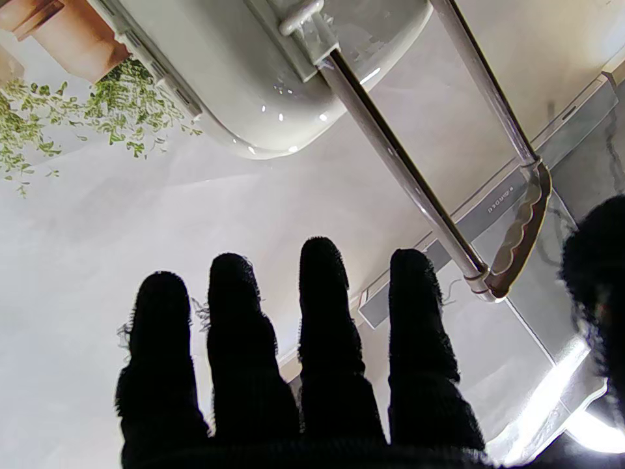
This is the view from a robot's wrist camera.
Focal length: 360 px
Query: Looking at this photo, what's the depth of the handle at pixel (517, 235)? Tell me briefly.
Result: The camera is separated from the handle at pixel (517, 235) by 252 mm.
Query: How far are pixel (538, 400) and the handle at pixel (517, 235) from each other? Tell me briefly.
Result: From pixel (538, 400) to the handle at pixel (517, 235) it is 624 mm.
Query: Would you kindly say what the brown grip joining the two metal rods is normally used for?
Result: Holding by hand to pull or carry
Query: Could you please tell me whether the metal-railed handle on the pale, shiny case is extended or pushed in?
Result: Extended
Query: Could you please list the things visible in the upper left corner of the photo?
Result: Terracotta-coloured pots and leafy green plants
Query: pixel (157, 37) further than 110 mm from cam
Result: yep
